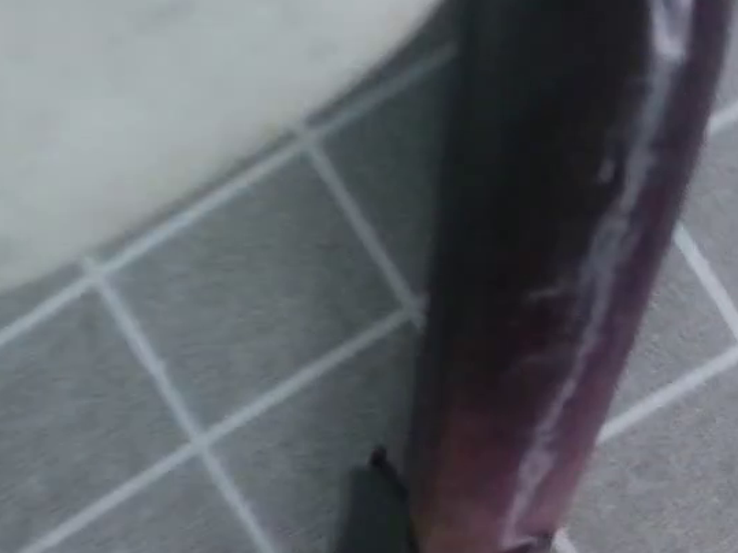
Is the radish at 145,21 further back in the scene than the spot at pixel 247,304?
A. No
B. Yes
A.
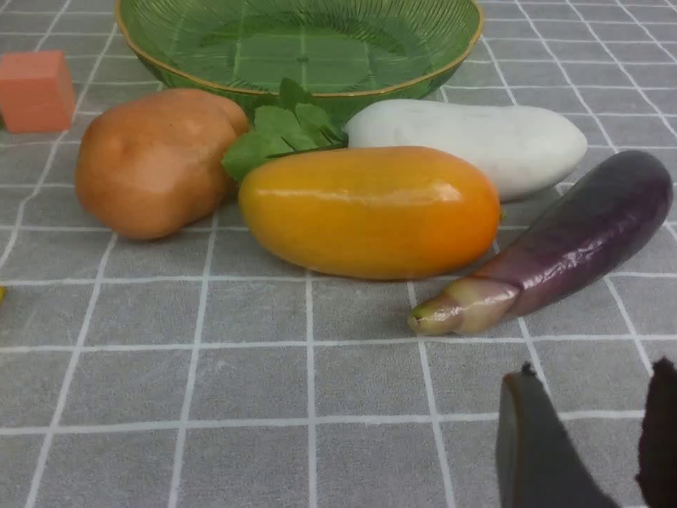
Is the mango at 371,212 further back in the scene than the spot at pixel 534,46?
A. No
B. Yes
A.
